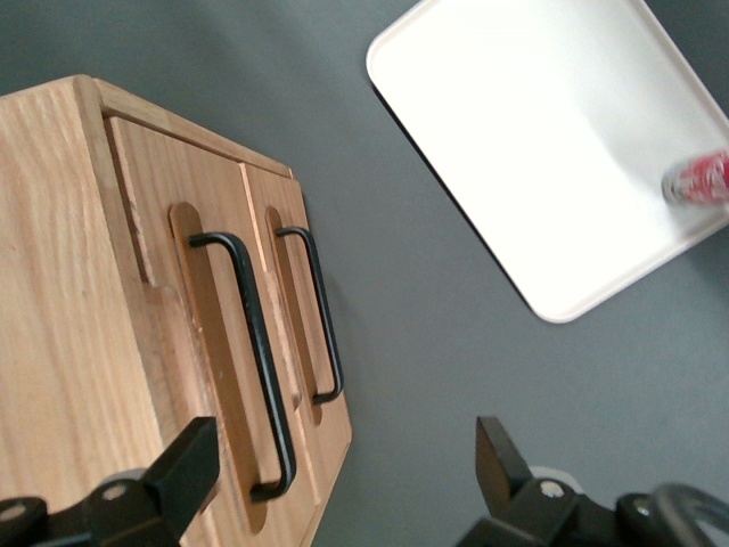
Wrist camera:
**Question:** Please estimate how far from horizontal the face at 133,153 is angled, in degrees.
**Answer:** 89 deg.

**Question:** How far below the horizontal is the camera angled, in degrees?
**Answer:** 79 deg.

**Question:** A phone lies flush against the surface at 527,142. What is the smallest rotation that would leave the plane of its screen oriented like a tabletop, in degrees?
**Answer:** 1 deg.

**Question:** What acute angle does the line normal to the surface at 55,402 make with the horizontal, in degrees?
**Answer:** 86 deg.

